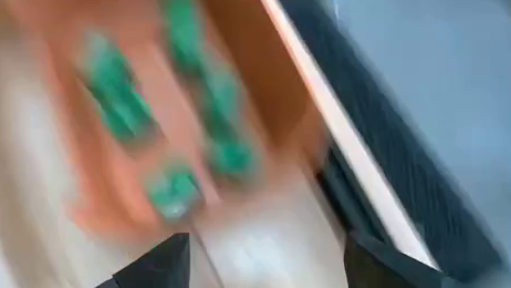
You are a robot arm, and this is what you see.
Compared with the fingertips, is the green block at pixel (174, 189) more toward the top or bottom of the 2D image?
top
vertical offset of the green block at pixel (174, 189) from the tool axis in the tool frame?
3.2 centimetres down
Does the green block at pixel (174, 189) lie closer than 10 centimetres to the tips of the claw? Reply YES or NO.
NO
